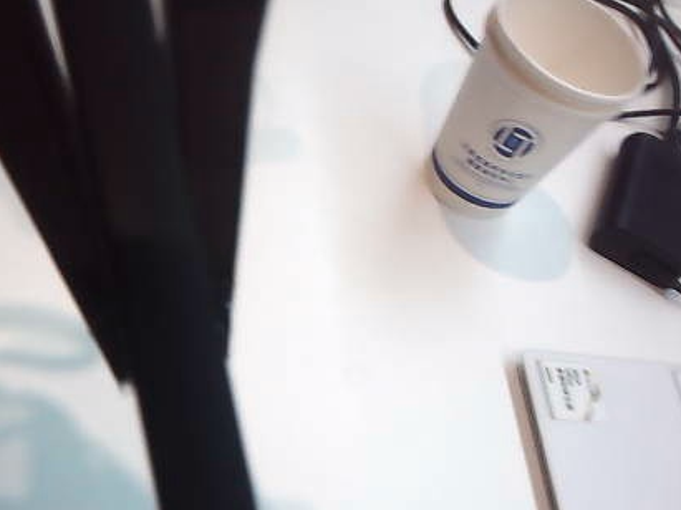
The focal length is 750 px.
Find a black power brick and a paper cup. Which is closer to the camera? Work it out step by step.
Black power brick: pixel (648, 222), depth ≈ 40.2 cm
Paper cup: pixel (507, 115), depth ≈ 34.1 cm
Compare the depths: 34.1 < 40.2
Closer to the camera: paper cup
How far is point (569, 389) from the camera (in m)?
0.354
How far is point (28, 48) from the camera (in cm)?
8.1
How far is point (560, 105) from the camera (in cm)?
32.5
